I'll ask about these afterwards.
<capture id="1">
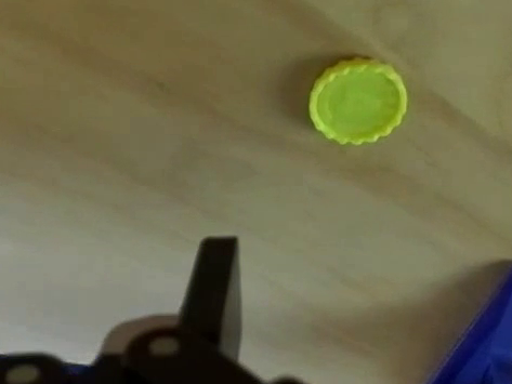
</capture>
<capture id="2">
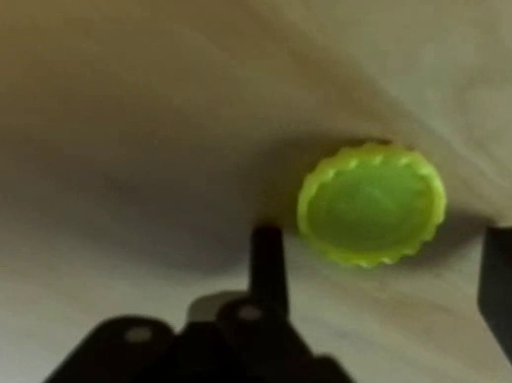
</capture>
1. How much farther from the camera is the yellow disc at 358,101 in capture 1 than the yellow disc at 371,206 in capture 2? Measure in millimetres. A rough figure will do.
104
